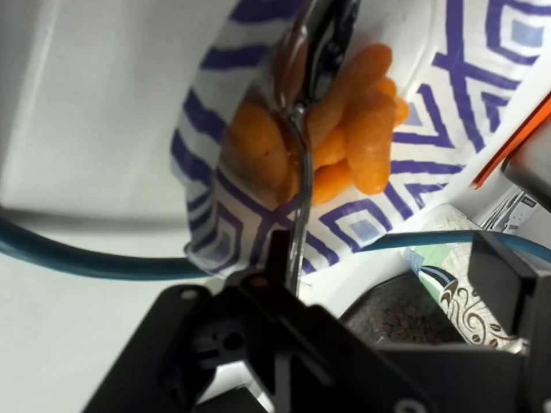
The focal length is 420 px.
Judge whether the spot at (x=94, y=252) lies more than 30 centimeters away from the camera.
nope
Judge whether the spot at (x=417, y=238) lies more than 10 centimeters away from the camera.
yep
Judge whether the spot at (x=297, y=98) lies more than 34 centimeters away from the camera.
nope
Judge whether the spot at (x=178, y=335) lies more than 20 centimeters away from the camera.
nope
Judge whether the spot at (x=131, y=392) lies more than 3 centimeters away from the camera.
yep
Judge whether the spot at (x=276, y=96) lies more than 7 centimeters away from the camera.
yep
